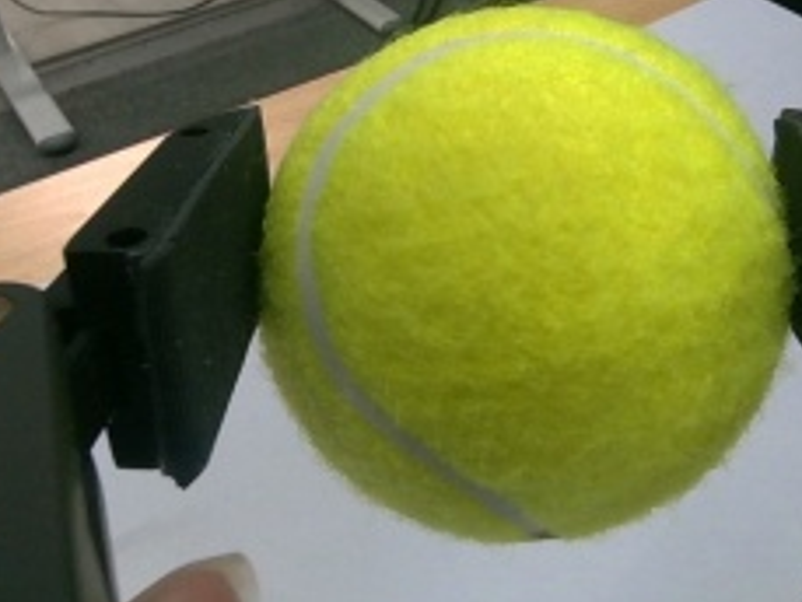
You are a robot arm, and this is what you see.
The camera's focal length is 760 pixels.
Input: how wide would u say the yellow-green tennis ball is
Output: About 0.068 m
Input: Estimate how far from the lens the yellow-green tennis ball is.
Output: About 0.084 m
